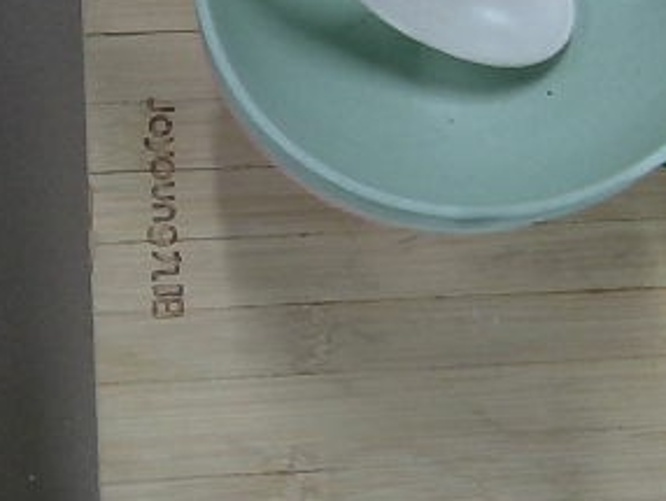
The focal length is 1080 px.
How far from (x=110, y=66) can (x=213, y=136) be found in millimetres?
40

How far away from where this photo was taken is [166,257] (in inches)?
13.66

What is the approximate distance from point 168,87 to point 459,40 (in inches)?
4.10

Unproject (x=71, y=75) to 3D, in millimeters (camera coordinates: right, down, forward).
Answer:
(-87, -58, 348)

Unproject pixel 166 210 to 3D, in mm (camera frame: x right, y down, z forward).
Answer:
(-54, -13, 346)

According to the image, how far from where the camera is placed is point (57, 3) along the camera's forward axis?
34.6cm

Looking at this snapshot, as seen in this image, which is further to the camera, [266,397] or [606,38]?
[266,397]

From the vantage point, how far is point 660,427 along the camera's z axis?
0.370 metres

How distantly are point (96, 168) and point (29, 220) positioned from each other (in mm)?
29

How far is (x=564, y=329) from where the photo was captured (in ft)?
1.197

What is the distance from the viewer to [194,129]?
34.6cm

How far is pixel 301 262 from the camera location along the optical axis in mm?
353

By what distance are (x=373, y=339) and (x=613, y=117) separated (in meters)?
0.119

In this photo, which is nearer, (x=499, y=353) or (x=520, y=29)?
(x=520, y=29)

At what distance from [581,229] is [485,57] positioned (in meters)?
0.097

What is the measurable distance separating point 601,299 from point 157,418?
150mm

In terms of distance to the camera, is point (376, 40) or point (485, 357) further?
point (485, 357)

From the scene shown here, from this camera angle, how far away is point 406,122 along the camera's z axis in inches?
11.42

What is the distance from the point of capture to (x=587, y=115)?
0.279 metres

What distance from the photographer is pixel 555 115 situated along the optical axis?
28.6 centimetres

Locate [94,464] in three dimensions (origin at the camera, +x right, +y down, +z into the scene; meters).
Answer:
(-0.078, 0.069, 0.354)
